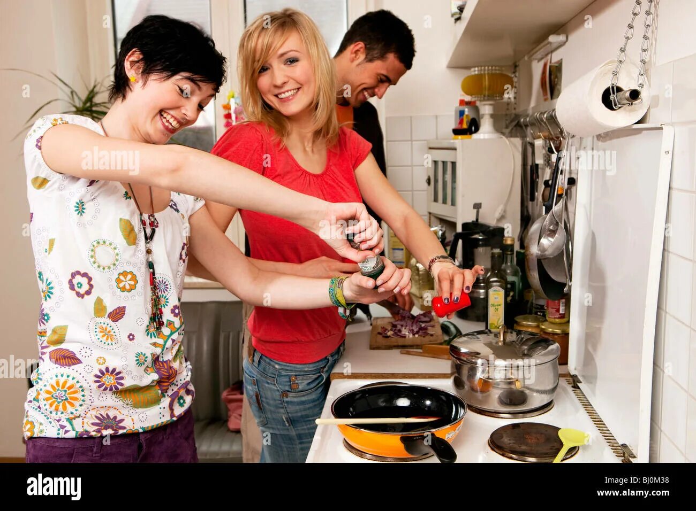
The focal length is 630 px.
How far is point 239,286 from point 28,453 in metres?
0.46

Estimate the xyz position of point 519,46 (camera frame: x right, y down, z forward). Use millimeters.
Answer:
(563, -686, 2078)

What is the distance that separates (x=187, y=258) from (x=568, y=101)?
2.40 ft

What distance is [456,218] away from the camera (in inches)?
90.7

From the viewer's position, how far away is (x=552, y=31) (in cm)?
179

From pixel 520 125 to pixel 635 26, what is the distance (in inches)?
45.8

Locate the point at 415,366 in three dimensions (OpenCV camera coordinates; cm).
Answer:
(16, 26, 150)

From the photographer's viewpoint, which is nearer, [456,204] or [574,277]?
[574,277]

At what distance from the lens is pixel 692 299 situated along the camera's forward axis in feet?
2.83

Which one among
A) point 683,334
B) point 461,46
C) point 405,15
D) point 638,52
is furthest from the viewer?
point 405,15

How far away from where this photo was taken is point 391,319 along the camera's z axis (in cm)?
179

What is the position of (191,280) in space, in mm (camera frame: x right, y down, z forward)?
(-759, 123, 3068)

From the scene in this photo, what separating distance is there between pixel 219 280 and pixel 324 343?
0.94 feet

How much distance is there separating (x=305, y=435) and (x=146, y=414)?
1.52 ft

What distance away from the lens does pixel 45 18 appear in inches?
105

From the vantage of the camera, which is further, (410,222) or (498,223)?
(498,223)

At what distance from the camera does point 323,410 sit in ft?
4.10

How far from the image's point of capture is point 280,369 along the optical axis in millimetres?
1383

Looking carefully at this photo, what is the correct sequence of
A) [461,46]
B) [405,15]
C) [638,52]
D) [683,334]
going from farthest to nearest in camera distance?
[405,15] → [461,46] → [638,52] → [683,334]

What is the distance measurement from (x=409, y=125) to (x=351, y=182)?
146 centimetres

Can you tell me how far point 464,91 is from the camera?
248 cm

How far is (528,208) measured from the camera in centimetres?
217

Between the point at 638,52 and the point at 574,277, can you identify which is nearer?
the point at 638,52
